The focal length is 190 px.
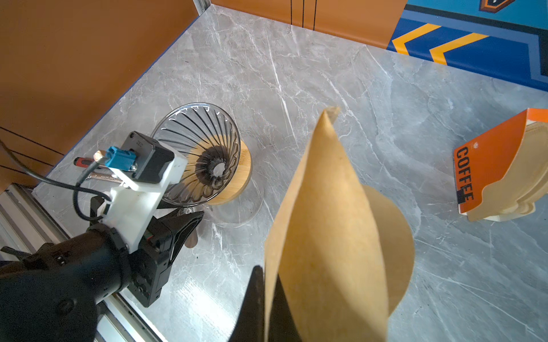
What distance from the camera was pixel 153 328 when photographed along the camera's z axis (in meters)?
0.311

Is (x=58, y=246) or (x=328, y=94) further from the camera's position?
(x=328, y=94)

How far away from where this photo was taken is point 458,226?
1.005 feet

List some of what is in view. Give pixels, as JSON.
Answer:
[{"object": "brown paper coffee filter", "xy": [326, 221]}]

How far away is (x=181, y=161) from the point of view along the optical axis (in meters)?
0.181

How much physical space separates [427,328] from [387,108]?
1.160 feet

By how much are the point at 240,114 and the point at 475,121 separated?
0.472m

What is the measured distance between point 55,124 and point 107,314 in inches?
17.90

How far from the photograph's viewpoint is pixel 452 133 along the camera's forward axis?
1.202ft

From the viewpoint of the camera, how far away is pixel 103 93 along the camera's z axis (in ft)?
1.770

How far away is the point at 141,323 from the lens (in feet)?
1.064

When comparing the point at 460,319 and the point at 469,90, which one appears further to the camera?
the point at 469,90

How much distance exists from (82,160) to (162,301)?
1.181 feet

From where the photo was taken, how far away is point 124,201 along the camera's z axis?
0.611 feet

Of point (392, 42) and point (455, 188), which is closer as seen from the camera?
point (455, 188)

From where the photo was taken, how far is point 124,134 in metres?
0.478

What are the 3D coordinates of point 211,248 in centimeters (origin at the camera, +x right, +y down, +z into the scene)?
(-10.0, 14.0, 34.5)

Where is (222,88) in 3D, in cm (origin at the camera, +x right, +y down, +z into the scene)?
(-11.6, -18.5, 49.3)
